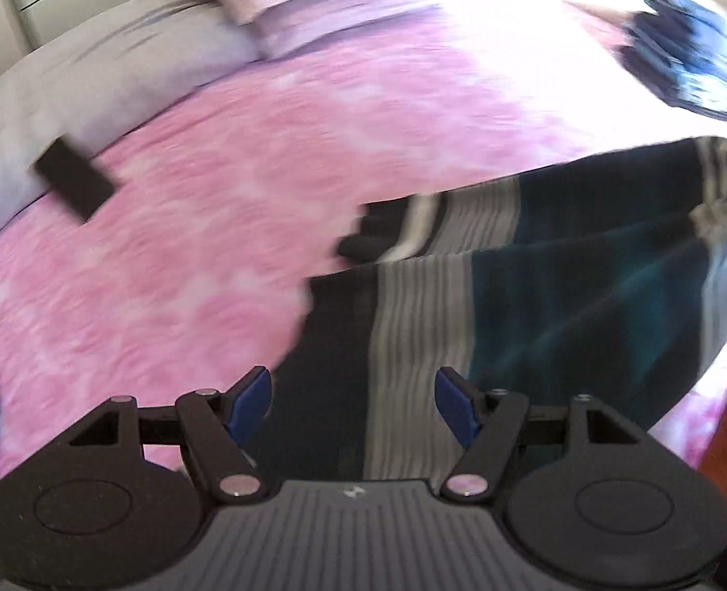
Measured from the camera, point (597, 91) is 561mm away.
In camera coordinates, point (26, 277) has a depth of 346mm.
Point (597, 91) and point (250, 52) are 648mm apart.
